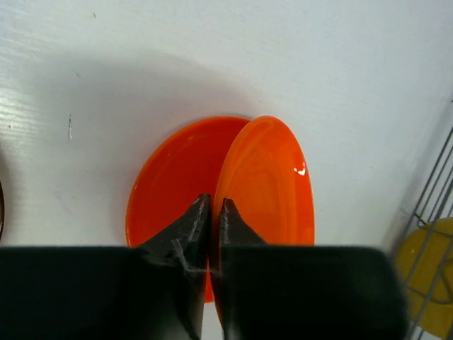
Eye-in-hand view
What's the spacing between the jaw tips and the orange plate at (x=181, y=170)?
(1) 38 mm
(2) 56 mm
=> (2)
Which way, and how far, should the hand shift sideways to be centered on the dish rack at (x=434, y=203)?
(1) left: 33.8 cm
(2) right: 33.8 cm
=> (2)
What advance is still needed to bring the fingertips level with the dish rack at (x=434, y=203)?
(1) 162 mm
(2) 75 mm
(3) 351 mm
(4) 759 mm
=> (1)
